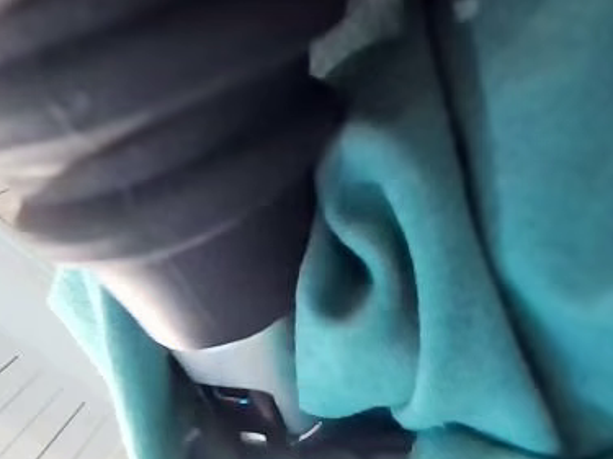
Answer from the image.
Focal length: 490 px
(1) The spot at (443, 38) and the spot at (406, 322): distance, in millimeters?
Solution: It's about 34 mm.
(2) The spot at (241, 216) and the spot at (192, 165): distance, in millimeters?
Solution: It's about 9 mm.
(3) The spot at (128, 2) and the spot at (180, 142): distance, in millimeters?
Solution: It's about 15 mm.
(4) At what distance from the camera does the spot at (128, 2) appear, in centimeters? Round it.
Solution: Approximately 6 cm.
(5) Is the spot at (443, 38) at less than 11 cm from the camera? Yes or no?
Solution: Yes
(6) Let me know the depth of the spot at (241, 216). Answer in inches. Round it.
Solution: It's about 3 in away.
